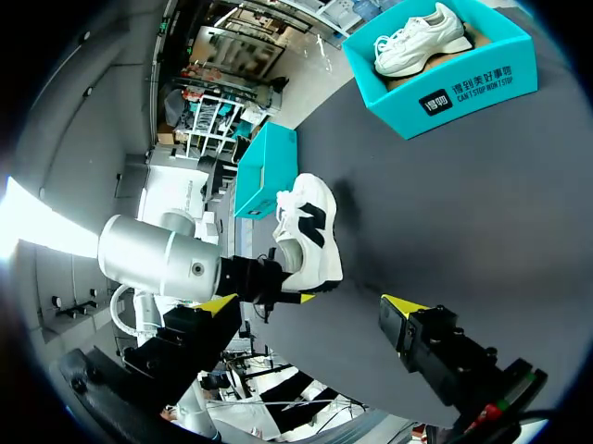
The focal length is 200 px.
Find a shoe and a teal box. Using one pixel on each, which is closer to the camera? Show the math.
Shoe: at (306, 212), depth: about 40.6 cm
Teal box: at (412, 113), depth: about 27.2 cm
Depths: 27.2 < 40.6
Closer: teal box
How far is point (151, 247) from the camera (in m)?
0.190
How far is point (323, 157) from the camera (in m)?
0.590
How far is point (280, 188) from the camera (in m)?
0.642
